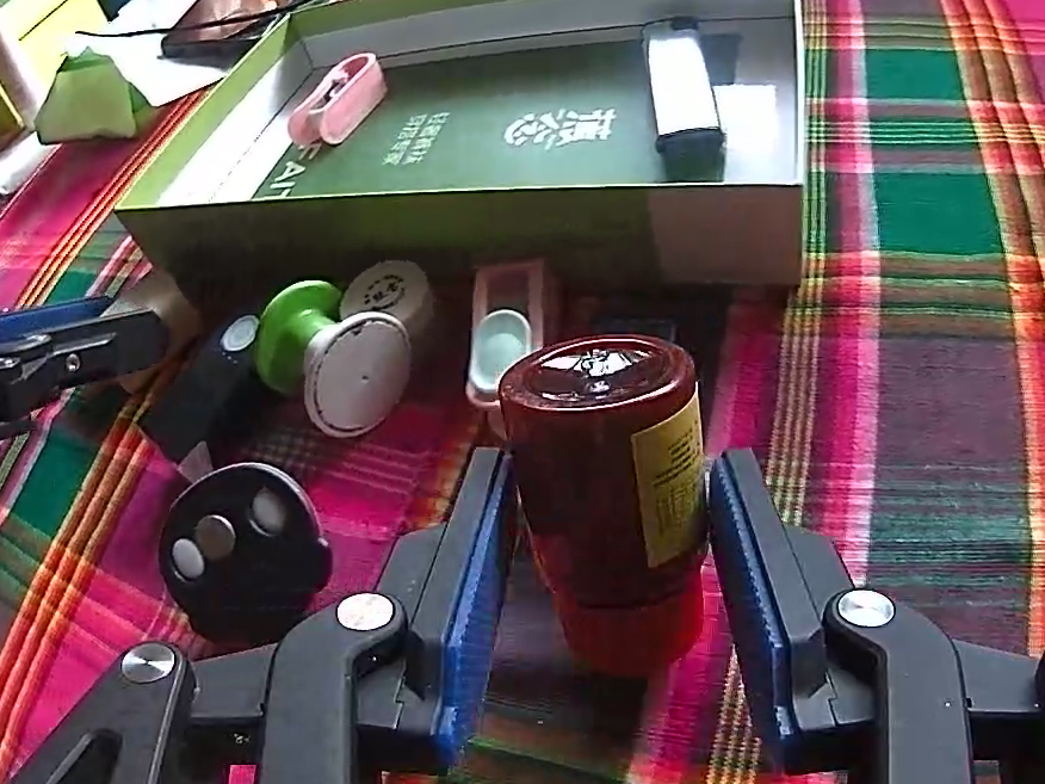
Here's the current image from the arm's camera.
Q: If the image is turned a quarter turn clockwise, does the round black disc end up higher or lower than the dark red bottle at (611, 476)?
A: higher
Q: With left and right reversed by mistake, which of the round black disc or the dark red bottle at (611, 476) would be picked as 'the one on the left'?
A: the dark red bottle
